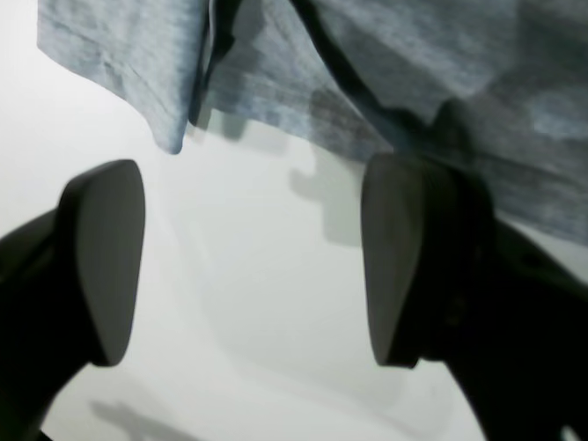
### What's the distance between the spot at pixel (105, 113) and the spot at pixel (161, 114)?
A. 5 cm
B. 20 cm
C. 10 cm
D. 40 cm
A

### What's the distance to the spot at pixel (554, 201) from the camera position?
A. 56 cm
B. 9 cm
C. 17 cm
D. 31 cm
C

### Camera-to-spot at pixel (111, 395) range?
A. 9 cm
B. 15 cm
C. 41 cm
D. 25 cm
C

